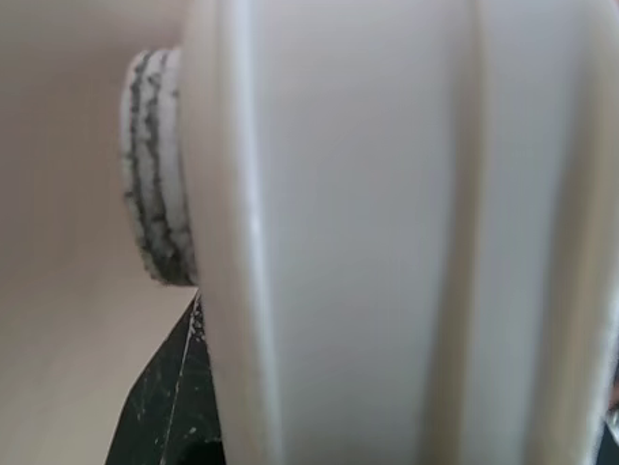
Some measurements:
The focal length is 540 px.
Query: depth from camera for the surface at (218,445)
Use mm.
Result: 60 millimeters.
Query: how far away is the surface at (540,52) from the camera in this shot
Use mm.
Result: 52 millimeters.
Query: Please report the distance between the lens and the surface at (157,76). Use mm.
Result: 59 millimeters.
